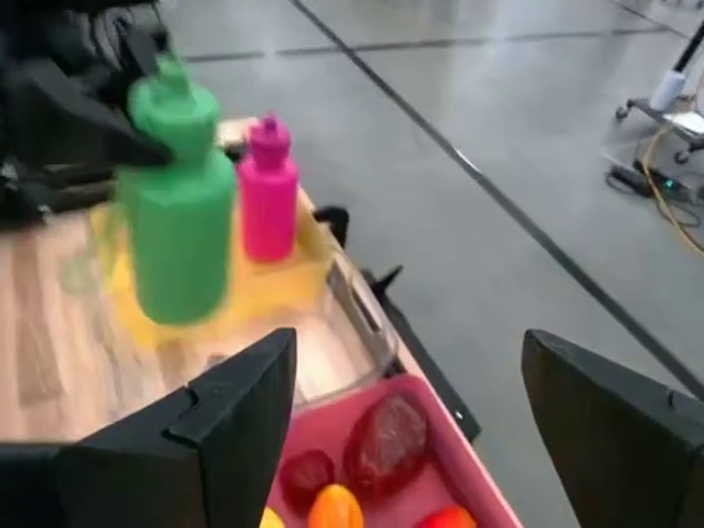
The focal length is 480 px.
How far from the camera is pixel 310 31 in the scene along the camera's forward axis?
138.88 inches

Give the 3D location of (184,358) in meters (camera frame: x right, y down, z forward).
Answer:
(-0.188, 0.106, 0.538)

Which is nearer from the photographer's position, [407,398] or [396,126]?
[407,398]

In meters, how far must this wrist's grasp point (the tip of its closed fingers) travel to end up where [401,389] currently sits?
0.38

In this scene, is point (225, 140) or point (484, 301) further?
point (484, 301)

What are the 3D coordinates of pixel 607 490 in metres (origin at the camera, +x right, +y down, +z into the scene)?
(0.040, 0.036, 0.073)

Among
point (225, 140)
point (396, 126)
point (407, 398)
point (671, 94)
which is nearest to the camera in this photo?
point (407, 398)

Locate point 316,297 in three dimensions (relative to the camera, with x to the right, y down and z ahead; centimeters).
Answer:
(-4.6, 4.2, 61.7)

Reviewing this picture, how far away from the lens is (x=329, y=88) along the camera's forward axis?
293.5cm

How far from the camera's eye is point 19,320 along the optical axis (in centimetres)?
54.4

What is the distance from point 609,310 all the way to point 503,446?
2.741 ft

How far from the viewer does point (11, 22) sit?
0.27 m

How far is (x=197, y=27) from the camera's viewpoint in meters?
3.32

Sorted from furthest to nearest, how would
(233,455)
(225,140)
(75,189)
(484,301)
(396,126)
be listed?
(396,126), (484,301), (225,140), (75,189), (233,455)

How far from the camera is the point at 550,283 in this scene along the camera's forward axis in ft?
6.46

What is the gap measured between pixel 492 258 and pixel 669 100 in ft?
6.74

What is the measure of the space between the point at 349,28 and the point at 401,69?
0.73 m

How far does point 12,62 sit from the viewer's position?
260 mm

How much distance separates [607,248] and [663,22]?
4.36m

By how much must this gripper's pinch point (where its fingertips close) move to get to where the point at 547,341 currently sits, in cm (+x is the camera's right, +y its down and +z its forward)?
(2.6, -0.3, -1.4)

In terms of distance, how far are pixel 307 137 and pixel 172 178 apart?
2312mm

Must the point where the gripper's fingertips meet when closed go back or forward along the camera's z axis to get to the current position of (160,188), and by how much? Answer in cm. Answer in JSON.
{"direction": "forward", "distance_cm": 17.9}

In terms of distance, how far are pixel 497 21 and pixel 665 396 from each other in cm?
492.6

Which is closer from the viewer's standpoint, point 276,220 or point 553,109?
point 276,220

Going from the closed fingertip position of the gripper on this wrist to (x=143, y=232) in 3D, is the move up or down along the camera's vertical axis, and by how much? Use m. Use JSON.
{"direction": "up", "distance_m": 0.039}

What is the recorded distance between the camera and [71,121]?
0.851ft

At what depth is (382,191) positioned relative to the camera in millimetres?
2262
